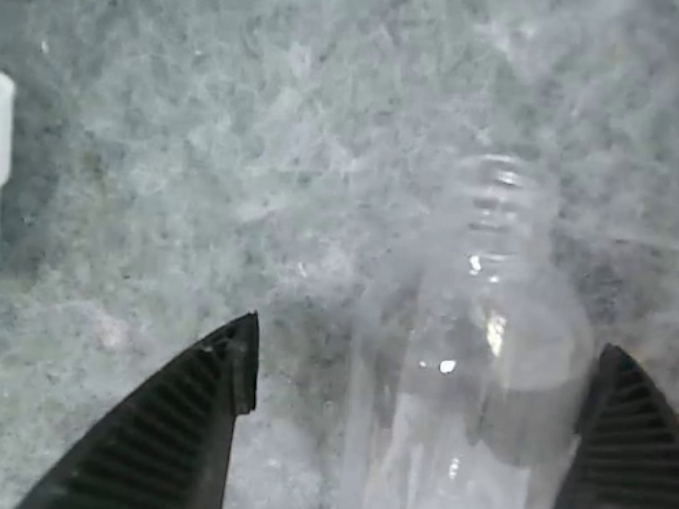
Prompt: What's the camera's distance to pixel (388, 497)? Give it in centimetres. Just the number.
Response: 14.0

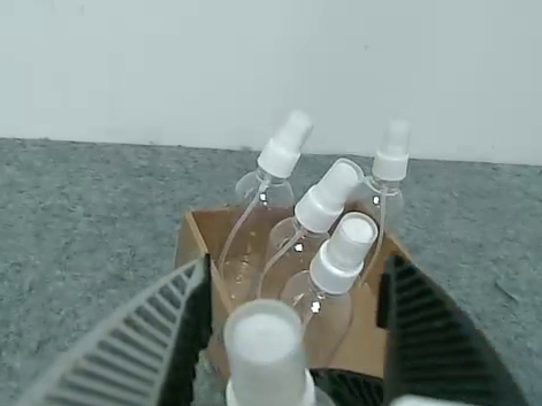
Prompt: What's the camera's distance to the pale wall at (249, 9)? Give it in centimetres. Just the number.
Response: 46.2

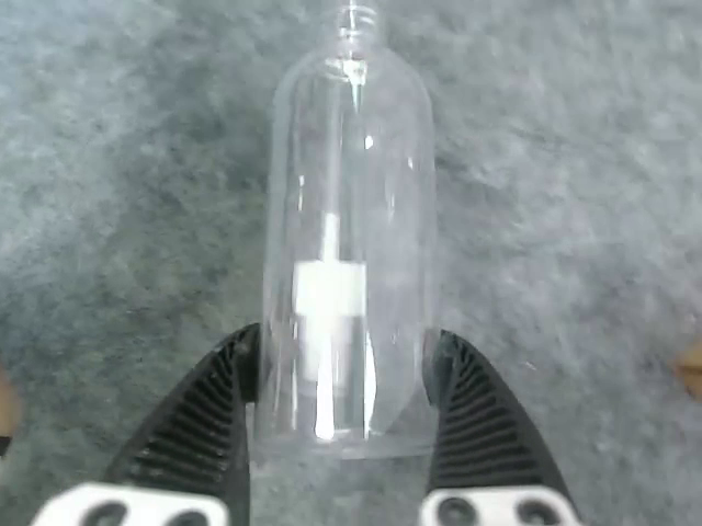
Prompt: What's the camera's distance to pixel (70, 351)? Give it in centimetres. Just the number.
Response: 15.9

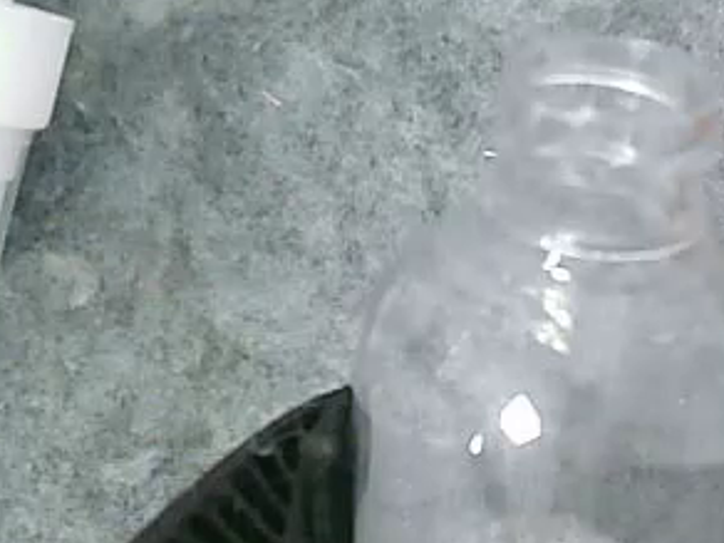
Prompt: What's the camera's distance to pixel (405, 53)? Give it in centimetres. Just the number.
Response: 17.4

